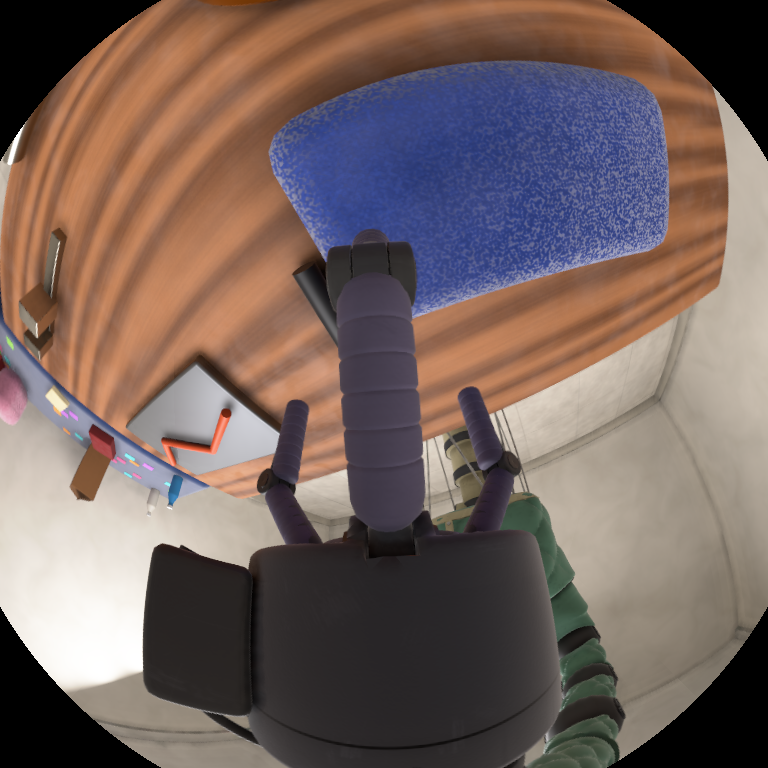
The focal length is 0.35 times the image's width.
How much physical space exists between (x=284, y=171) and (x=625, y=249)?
0.679 feet

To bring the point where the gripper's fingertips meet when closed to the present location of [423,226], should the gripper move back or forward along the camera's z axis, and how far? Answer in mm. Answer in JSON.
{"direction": "back", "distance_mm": 22}

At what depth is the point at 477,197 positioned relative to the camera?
0.099 m

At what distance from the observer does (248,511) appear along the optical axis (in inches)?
89.72

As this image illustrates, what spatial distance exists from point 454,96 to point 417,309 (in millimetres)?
116

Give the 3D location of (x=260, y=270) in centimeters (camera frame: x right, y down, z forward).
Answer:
(-8.8, -8.1, 16.5)

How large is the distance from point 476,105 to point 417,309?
0.115 m

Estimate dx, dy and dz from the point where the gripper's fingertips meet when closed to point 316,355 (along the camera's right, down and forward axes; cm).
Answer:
(-5.6, -1.3, 9.4)

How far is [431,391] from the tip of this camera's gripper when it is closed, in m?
0.146

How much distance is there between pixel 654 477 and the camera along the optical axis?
55.18 inches

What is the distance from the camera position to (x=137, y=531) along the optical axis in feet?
3.970

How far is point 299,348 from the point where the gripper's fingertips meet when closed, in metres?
0.113

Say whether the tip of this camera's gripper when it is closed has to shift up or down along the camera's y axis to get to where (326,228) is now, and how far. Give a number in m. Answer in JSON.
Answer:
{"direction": "up", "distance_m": 0.062}

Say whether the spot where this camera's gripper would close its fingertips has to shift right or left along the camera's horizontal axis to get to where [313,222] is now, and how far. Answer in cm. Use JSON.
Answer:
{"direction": "left", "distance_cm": 3.2}

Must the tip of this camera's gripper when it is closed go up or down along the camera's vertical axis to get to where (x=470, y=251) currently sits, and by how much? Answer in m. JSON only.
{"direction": "up", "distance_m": 0.055}

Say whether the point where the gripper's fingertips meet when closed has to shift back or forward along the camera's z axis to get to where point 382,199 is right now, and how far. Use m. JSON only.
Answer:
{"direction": "back", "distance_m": 0.032}

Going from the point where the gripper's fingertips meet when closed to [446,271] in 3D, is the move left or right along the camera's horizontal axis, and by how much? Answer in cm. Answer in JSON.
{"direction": "right", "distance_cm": 3.4}

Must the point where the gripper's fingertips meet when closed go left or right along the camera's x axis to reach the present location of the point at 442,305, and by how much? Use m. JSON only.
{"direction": "right", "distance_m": 0.036}

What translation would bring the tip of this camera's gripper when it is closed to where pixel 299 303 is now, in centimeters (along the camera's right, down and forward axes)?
(-6.2, -4.9, 5.6)

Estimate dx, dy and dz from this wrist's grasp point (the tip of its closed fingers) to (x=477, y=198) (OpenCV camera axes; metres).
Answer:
(0.046, -0.075, -0.033)
